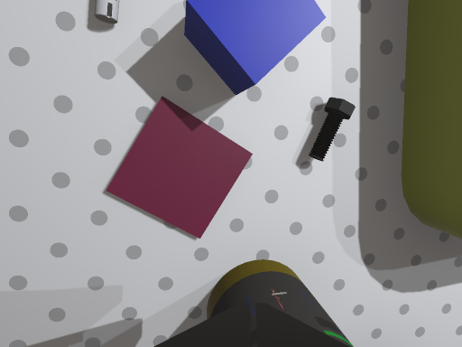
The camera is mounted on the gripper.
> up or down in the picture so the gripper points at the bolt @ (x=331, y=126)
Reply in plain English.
Looks like up.
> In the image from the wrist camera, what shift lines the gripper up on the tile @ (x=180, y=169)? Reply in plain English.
About 4.1 cm to the left and 5.1 cm up.
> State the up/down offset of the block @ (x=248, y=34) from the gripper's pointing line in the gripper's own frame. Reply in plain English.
You need 10.8 cm up.
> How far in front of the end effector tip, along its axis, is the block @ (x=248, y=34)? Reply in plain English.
1.7 cm forward.
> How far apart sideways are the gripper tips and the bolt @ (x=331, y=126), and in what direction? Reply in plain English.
My estimate is 4.7 cm to the right.
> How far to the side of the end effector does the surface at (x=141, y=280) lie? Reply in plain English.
6.7 cm to the left, roughly.
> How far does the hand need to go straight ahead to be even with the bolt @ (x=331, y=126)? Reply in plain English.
Approx. 6.7 cm.
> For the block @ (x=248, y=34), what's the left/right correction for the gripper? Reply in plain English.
Maybe 0.2 cm to the left.
